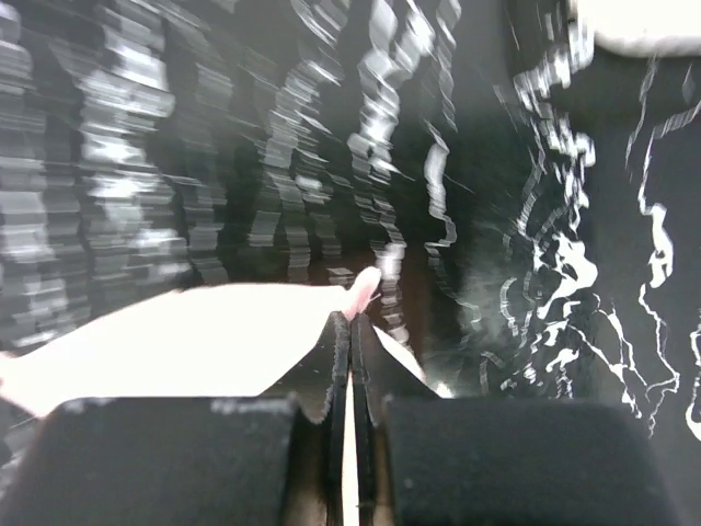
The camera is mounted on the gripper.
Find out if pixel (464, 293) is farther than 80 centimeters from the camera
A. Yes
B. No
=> B.
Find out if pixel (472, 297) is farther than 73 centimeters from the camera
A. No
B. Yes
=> A.
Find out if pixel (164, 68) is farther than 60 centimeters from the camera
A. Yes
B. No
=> B.
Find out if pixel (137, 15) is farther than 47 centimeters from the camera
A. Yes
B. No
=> B.
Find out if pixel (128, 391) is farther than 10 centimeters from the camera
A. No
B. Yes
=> B.
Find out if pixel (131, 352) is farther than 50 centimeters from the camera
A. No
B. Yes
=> A.
